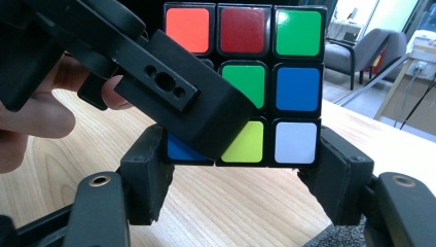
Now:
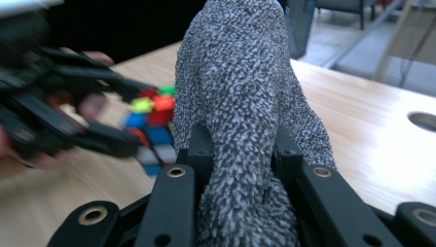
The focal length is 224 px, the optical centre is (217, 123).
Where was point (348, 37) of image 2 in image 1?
[339, 94]
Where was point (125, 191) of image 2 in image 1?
hidden
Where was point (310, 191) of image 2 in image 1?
on the gripper
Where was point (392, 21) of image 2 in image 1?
[379, 88]
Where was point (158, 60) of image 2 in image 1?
hidden
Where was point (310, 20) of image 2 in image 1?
hidden
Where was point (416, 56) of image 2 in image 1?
[407, 121]
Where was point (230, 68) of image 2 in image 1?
out of view
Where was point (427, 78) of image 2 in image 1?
hidden
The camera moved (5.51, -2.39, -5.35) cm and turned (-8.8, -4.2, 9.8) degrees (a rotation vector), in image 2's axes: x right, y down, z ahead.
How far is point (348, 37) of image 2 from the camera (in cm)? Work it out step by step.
Match in image 1: (339, 94)
Lens distortion: small
Without the rotation = (339, 94) rotated by (8.8, 4.2, -9.8) degrees = (356, 32)
Shift in x = 356 - 348 = 8 px, too small to triangulate
Estimated depth ~ 247.0 cm
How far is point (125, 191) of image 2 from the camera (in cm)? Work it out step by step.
Match in image 1: hidden, so can't triangulate
Estimated depth ~ 24.6 cm
